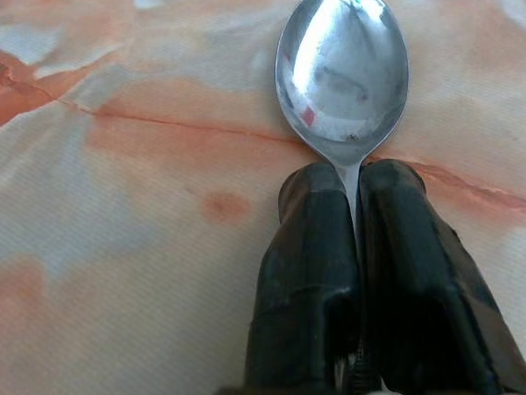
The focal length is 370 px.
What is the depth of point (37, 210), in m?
0.104
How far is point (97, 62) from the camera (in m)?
0.134
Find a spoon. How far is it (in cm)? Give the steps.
Location: (343, 68)
Edge pixels: (275, 67), (398, 121)
Span in the image = √((398 - 275)² + (121 - 67)²) = 134 px
True span ≈ 4.5 cm
Depth = focal length · true span / span in the image = 370 · 4.5 / 134 = 12.4 cm
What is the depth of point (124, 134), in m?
0.116
